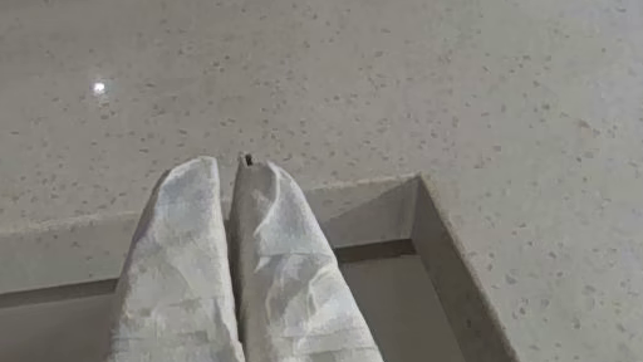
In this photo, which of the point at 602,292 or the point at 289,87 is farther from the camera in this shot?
the point at 289,87

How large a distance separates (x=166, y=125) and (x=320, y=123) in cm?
7.1

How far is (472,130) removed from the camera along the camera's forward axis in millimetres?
374

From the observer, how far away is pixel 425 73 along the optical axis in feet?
1.326

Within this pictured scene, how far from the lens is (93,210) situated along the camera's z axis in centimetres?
33.2

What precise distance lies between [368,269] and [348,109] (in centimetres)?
7.4

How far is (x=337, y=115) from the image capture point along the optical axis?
1.250 feet

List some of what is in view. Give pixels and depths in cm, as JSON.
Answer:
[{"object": "notch", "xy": [441, 243], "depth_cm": 33.1}]

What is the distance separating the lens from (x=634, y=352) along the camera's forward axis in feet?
0.954

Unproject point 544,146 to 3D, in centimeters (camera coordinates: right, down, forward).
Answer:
(9.0, -1.3, 36.7)

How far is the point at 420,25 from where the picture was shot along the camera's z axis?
0.437 m

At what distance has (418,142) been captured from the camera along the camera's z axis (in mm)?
367

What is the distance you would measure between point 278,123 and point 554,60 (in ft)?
0.441

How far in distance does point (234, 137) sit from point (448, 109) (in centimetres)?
9.6

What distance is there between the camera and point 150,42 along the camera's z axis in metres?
0.426

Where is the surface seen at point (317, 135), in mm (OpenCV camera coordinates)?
(-4, -20, 370)
